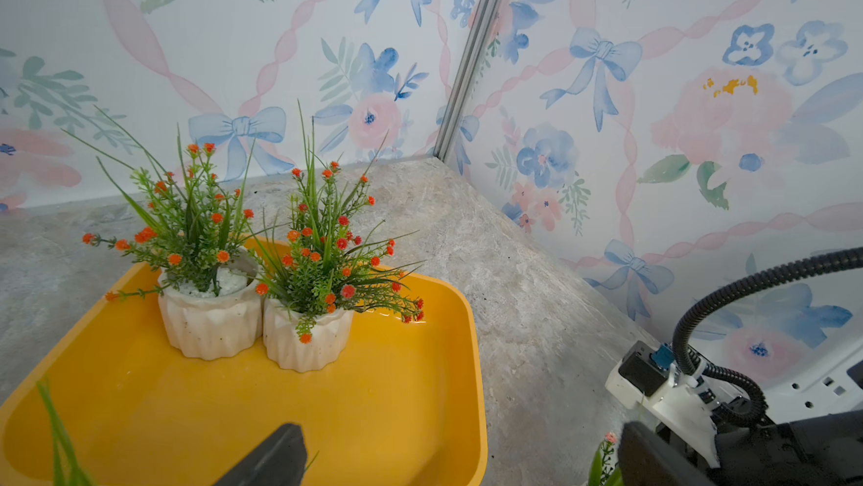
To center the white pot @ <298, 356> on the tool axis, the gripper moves 17.2 centimeters left and 16.1 centimeters down.
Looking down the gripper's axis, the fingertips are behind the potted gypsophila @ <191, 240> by 19.5 centimeters.
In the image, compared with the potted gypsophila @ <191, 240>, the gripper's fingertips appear lower.
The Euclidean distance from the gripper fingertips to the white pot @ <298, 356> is 30.7 centimeters.
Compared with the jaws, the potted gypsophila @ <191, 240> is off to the left.
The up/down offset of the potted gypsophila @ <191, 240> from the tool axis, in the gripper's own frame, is 3.4 centimeters down.
